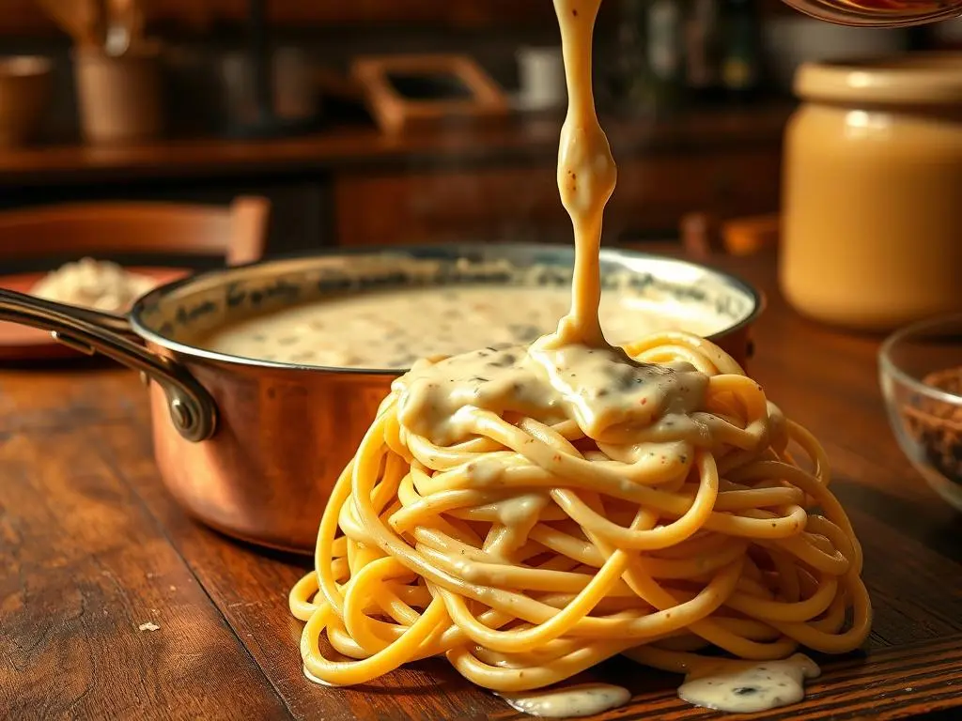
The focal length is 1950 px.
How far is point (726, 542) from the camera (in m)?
0.56
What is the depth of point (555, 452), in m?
0.54
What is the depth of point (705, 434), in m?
0.55
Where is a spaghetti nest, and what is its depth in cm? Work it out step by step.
Location: (583, 544)
Opposite edges: (294, 588), (847, 520)
Span in pixels = sqrt((847 - 294)^2 + (588 - 520)^2) = 557 px
Real span: about 15.8 cm
Distance = focal length * real span / span in pixels = 1950 * 15.8 / 557 = 55.3 cm
